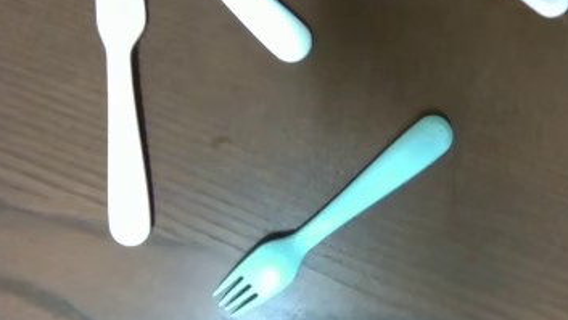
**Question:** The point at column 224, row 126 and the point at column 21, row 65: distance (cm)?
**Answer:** 11.5 cm.

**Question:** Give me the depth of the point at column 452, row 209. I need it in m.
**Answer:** 0.281 m.

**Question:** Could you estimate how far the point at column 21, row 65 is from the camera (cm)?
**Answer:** 30.7 cm.

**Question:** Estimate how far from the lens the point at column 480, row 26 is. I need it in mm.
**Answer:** 277 mm.

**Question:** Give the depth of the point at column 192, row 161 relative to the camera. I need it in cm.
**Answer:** 29.7 cm.

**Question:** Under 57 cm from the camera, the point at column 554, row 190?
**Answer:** Yes.

